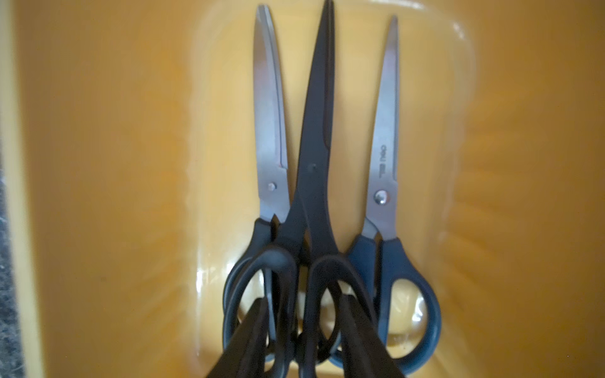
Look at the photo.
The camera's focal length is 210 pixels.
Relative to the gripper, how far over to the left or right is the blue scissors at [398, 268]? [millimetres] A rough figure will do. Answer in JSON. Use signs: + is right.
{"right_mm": 48}
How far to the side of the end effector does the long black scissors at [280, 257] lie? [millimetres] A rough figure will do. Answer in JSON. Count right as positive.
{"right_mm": -10}
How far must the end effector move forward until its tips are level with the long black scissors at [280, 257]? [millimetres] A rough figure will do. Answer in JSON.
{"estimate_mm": 13}
